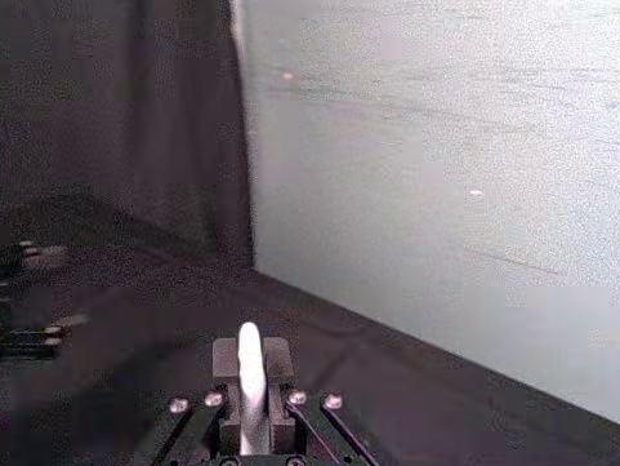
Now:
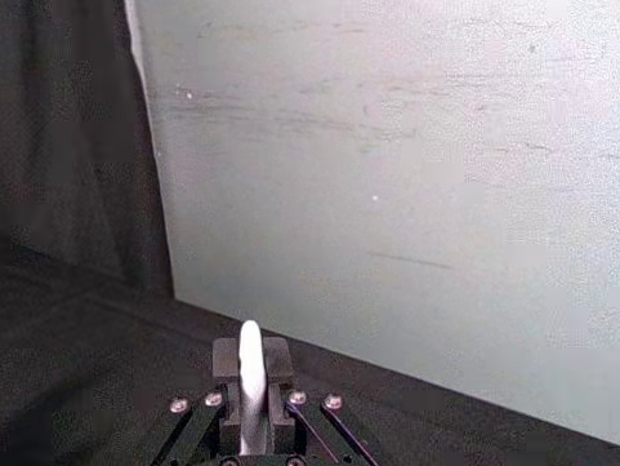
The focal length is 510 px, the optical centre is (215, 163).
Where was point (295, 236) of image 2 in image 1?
[385, 225]
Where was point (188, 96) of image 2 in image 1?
[286, 76]
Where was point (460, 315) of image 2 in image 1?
[561, 323]
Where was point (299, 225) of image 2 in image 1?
[391, 213]
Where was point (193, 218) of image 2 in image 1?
[281, 198]
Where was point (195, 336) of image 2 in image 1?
[287, 311]
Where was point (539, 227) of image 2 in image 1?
out of view
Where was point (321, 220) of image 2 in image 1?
[415, 210]
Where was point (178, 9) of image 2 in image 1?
out of view
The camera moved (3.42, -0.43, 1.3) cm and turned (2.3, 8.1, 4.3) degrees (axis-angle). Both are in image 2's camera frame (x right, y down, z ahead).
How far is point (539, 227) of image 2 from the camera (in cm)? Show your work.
In image 1: out of view, so can't triangulate
Depth ≈ 61.5 cm
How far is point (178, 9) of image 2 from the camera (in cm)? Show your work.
In image 1: out of view, so can't triangulate
Depth ≈ 82.5 cm
